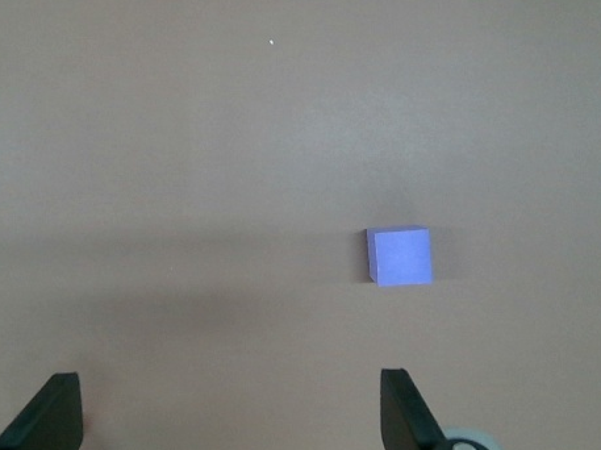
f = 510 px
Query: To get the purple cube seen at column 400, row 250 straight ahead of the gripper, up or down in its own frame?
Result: down
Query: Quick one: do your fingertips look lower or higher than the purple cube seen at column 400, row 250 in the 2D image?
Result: lower
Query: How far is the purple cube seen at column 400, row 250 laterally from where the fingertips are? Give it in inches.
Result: 6.4 inches right
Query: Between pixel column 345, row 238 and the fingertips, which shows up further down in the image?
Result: the fingertips
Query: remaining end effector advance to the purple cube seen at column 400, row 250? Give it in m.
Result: roughly 0.389 metres
